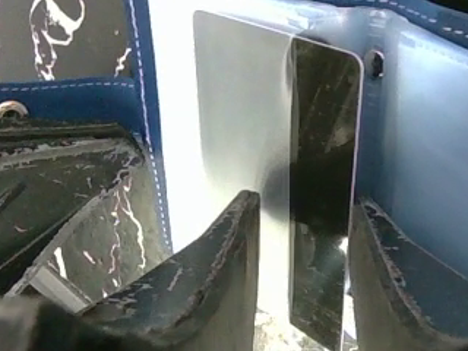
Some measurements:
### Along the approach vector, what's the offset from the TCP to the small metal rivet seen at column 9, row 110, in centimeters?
3.6 centimeters.

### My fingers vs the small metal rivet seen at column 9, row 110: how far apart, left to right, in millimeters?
Left by 90 millimeters.

